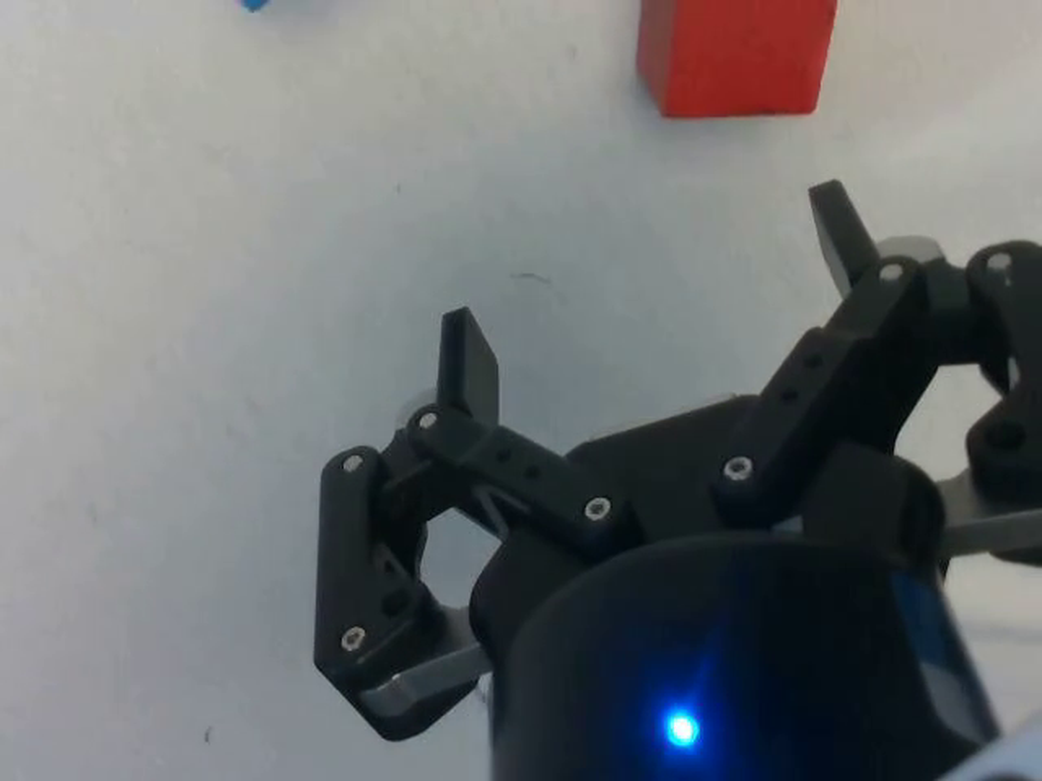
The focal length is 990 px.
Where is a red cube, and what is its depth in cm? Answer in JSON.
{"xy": [713, 57], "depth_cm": 29.7}
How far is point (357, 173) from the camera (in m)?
0.364
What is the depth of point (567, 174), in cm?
37.1
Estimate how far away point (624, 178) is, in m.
0.374
